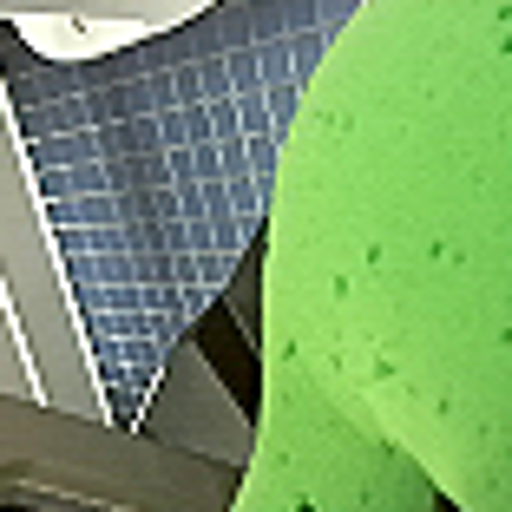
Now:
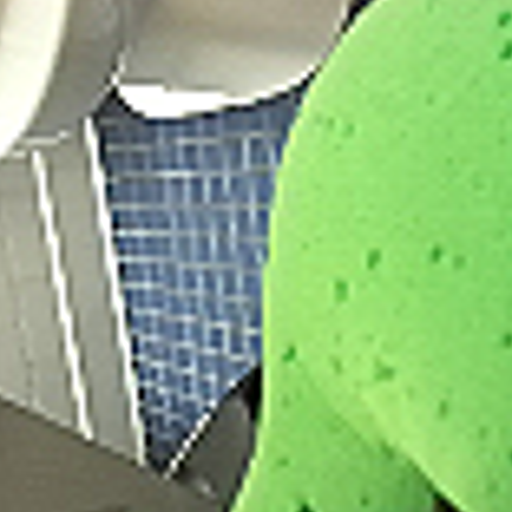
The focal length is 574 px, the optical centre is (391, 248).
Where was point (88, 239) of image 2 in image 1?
[18, 212]
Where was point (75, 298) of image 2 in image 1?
[13, 278]
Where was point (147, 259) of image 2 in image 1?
[86, 225]
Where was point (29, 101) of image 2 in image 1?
out of view
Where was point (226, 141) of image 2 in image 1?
[150, 77]
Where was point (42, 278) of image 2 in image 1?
out of view
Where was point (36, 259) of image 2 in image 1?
out of view
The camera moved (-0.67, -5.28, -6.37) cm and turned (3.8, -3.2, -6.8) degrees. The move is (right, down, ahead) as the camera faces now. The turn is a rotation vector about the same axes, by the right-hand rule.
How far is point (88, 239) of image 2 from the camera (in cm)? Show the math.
Match in image 1: (18, 212)
Lens distortion: small
With the camera's turn undone = (18, 212) rotated by (-3.8, 3.2, 6.8) degrees = (68, 210)
Disparity in y = 210 − 239 = -29 px
Pixels from centre = 210 − 248 = -38 px
Depth = (focal length × move down − pixels from centre × move ahead) / disparity = (574 × (-5.28) − (-38) × (-6.37)) / (-29) = (-3030.72 − 242.06) / (-29) = -3272.78 / (-29) = 112.9 cm
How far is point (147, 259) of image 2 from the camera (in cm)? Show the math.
Match in image 1: (86, 225)
Lens distortion: small
With the camera's turn undone = (86, 225) rotated by (-3.8, 3.2, 6.8) degrees = (129, 230)
Disparity in y = 230 − 259 = -29 px
Pixels from centre = 230 − 248 = -18 px
Depth = (focal length × move down − pixels from centre × move ahead) / disparity = (574 × (-5.28) − (-18) × (-6.37)) / (-29) = (-3030.72 − 114.66) / (-29) = -3145.38 / (-29) = 108.5 cm
